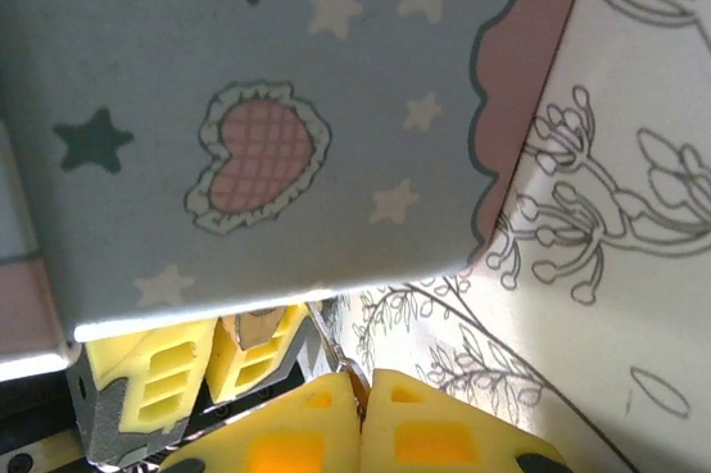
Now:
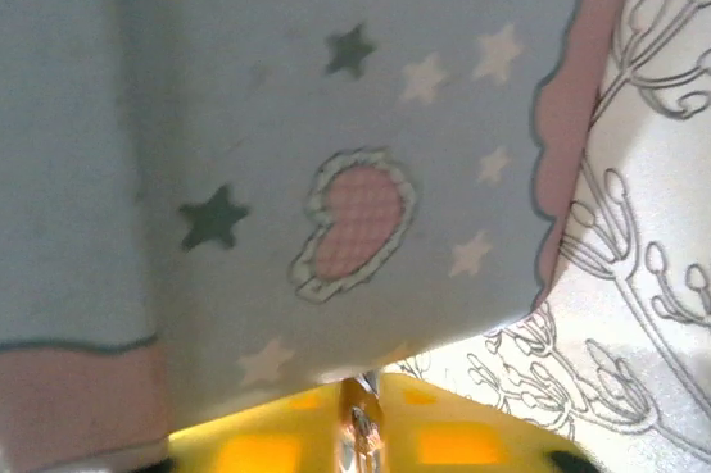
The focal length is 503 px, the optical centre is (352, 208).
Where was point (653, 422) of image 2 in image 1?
out of view
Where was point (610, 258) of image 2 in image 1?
out of view
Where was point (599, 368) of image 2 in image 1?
[652, 168]
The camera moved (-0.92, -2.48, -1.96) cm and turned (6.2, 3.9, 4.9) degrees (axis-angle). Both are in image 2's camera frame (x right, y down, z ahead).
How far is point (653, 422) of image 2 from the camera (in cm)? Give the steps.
Same point in image 1: out of view, so can't triangulate
Estimated depth ≈ 6.7 cm
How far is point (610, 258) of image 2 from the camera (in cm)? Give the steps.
Same point in image 1: out of view, so can't triangulate
Estimated depth ≈ 7.0 cm
